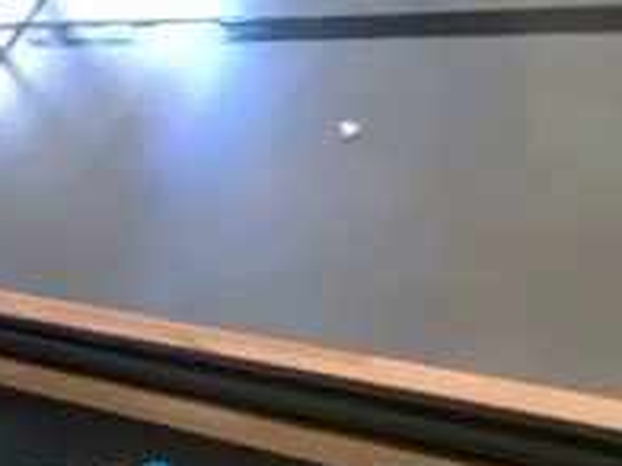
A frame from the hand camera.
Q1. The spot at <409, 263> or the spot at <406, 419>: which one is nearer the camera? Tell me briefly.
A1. Should be the spot at <406, 419>.

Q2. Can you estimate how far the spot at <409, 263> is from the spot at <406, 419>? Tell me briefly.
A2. Approximately 1.26 metres.

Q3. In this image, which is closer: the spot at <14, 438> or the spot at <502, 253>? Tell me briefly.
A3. The spot at <14, 438> is nearer.

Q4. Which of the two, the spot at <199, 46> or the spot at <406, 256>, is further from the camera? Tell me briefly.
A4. The spot at <199, 46> lies farther out.

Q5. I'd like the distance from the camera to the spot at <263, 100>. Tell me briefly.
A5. Roughly 2.13 metres.

